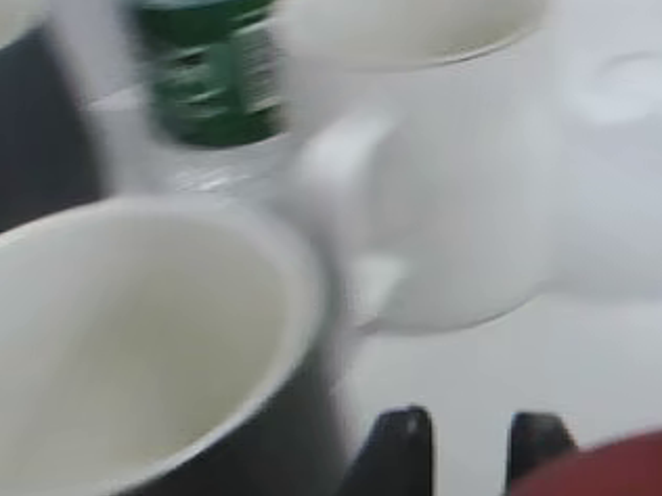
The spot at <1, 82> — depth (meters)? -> 0.303 m.
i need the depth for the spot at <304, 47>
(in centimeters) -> 27.9 cm.
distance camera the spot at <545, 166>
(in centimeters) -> 29.3 cm.
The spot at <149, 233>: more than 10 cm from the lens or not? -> Yes.
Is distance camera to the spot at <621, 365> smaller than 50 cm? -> Yes.
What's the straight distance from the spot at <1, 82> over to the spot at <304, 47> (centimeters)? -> 8.9 cm.
